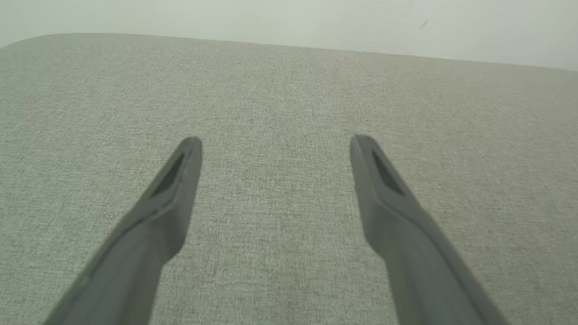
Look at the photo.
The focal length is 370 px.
* **the spot at pixel column 433, row 53 depth value:** 0.641 m
* **range to the spot at pixel column 377, row 48:** 0.631 m
* **estimated depth of the spot at pixel column 154, row 37:** 0.440 m
